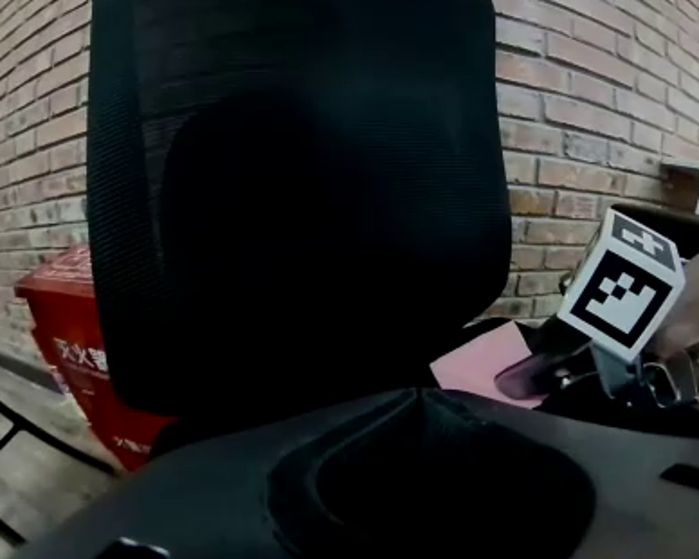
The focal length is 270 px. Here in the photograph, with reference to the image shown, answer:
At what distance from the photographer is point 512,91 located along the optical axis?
13.74 inches

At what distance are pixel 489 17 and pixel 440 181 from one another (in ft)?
1.01

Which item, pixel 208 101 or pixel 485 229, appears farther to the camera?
pixel 485 229

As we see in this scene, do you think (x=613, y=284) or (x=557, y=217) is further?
(x=557, y=217)

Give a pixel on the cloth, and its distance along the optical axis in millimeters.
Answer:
(480,356), 260 millimeters

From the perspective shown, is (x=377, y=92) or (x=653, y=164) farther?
(x=653, y=164)

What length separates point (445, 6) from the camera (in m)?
0.26

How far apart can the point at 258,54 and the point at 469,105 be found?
0.836 feet

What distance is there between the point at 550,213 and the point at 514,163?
0.445 feet

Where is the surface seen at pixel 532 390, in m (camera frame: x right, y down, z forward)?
(0.161, 0.106, 0.203)

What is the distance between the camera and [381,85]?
0.26 m

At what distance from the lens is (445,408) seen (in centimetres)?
8.5

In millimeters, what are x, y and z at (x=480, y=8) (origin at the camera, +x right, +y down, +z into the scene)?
(173, -415, 265)

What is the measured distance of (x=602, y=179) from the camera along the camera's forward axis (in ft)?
1.27

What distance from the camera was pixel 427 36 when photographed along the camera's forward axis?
25.8cm

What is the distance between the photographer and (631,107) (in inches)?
12.25

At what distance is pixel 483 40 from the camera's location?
277 mm

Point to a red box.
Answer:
(83,339)

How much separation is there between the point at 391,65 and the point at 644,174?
63.6 centimetres
